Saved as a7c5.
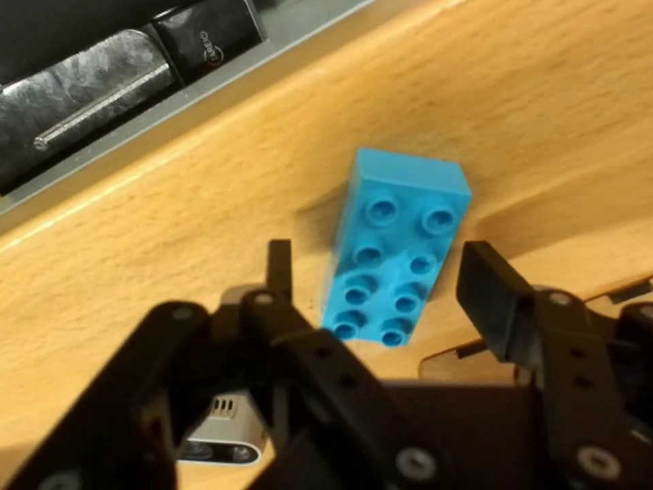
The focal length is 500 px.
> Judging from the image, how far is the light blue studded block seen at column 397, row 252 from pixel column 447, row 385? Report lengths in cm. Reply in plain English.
Roughly 6.9 cm.
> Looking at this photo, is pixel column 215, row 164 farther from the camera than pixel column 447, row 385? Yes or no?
yes
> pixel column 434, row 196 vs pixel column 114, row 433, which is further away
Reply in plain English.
It's pixel column 434, row 196.
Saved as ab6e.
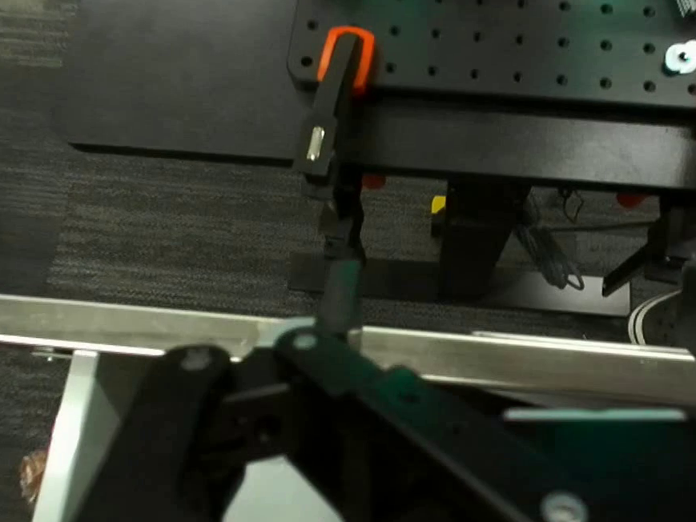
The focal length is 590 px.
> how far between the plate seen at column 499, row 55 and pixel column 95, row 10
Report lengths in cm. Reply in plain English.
Somewhere around 27.2 cm.
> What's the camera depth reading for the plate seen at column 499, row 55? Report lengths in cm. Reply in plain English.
Maybe 35.1 cm.
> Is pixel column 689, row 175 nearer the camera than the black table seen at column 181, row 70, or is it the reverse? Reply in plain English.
Looks like pixel column 689, row 175.
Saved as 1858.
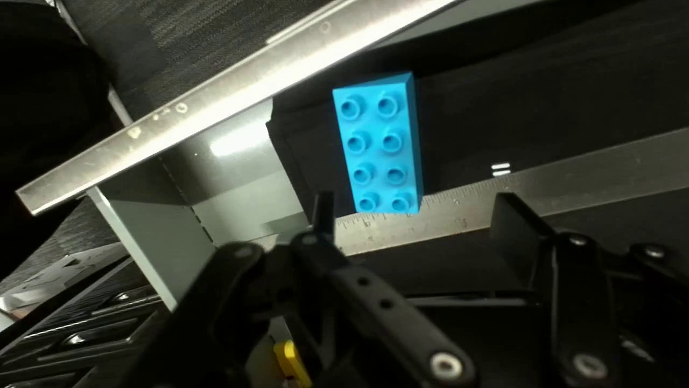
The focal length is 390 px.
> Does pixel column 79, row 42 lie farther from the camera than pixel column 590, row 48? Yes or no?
yes
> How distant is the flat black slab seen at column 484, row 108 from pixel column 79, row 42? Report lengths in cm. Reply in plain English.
I'd say 138.4 cm.
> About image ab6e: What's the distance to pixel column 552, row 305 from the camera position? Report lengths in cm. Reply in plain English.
It's about 108.8 cm away.
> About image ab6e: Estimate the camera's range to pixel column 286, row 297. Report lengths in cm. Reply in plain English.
120.4 cm.
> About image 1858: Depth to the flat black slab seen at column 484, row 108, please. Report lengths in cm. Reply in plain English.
17.8 cm.
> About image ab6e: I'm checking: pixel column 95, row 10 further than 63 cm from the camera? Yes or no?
no
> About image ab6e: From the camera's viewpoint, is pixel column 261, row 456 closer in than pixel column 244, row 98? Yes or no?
yes
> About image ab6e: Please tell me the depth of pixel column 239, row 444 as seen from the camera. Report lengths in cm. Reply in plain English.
Pixel column 239, row 444 sits about 11.7 cm away.
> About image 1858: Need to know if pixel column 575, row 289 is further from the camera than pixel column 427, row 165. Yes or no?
no
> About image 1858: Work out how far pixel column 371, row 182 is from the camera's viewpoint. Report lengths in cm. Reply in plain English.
Roughly 18.6 cm.
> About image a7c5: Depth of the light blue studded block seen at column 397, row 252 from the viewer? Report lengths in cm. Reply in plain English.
It's roughly 16.1 cm from the lens.
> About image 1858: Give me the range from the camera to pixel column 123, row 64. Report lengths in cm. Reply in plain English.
It's 129.7 cm away.
